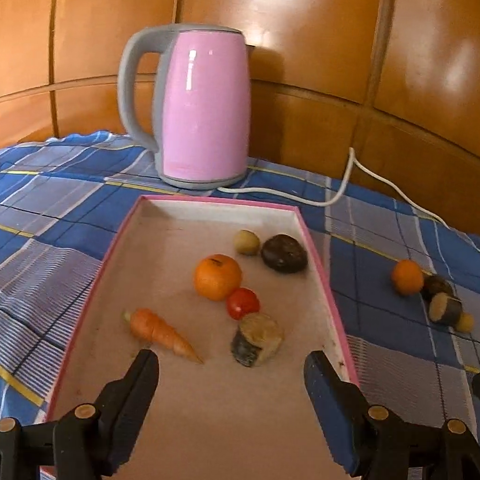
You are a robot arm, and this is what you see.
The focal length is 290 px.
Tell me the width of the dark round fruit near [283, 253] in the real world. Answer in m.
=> 0.045 meters.
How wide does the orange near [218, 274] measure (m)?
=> 0.038 meters.
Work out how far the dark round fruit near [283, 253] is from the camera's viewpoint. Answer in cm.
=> 27.3 centimeters.
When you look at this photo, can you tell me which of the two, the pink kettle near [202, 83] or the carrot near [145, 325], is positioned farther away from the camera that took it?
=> The pink kettle.
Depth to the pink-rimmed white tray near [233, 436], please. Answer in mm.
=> 163 millimeters.
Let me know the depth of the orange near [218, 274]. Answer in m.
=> 0.226 meters.
